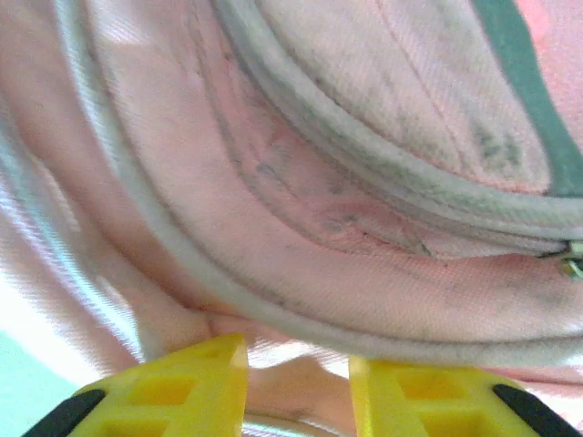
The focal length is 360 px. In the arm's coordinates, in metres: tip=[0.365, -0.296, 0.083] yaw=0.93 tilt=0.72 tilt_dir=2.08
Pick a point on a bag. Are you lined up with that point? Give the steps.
Bag: pixel (160, 184)
Where the gripper would land if it went straight down: (297, 351)
Offset right in the picture ≈ -0.036 m
Offset up in the picture ≈ 0.038 m
Picture right, in the arm's axes = (cos(yaw), sin(yaw)) = (cos(0.93), sin(0.93)) = (0.598, 0.802)
Picture up, in the arm's axes = (-sin(yaw), cos(yaw)) = (-0.802, 0.598)
Move = offset right · picture right + offset up · picture up = -0.036 · (0.598, 0.802) + 0.038 · (-0.802, 0.598) = (-0.052, -0.006) m
Target = tip + move = (0.365, -0.296) + (-0.052, -0.006) = (0.313, -0.302) m
Length of the move = √((-0.052)² + (-0.006)²) = 0.052 m
Lined up (within 0.02 m)? 0.052 ≥ 0.02, so no
